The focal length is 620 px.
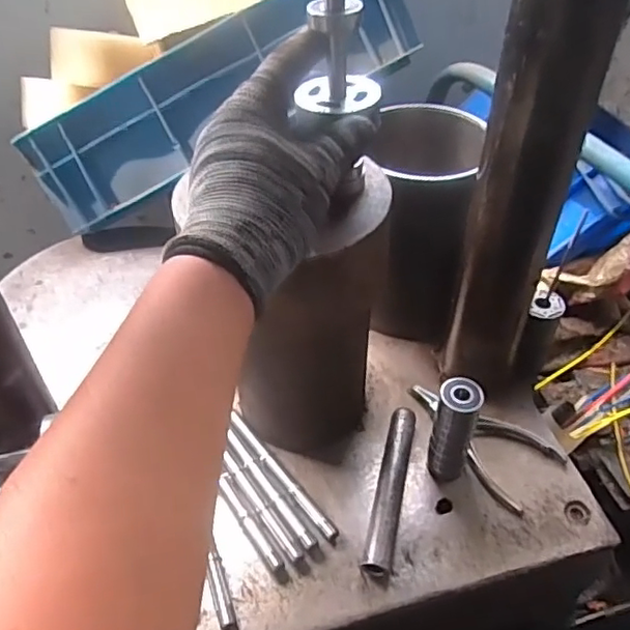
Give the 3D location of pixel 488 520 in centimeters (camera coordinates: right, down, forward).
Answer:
(13.5, 16.0, 48.0)

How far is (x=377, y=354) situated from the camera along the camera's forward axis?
0.604m

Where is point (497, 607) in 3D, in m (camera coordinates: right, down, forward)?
(0.243, 0.389, 0.820)

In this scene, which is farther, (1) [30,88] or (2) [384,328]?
(1) [30,88]

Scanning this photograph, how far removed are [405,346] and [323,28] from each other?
1.106 ft

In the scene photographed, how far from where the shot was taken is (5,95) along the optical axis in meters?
0.852

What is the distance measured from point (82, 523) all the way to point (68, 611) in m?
0.028

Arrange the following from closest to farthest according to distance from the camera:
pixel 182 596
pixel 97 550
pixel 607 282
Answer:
1. pixel 97 550
2. pixel 182 596
3. pixel 607 282

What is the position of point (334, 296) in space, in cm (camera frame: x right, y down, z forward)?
(1.3, -1.2, 40.3)

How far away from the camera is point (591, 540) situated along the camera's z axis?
46.4cm

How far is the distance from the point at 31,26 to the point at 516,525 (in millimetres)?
820

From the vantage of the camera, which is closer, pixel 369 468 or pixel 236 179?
pixel 236 179

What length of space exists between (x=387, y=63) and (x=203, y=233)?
431mm

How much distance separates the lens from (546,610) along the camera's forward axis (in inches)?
31.70

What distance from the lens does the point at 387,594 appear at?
441mm

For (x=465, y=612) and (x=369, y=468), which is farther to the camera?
(x=465, y=612)

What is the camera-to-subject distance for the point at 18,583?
0.185 meters

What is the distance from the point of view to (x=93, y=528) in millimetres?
201

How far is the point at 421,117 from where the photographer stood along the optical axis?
0.595 meters

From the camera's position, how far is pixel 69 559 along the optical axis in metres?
0.193

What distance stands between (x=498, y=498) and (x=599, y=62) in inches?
12.63

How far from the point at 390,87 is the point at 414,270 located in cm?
37.6

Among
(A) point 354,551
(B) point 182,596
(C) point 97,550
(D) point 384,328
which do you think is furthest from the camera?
(D) point 384,328
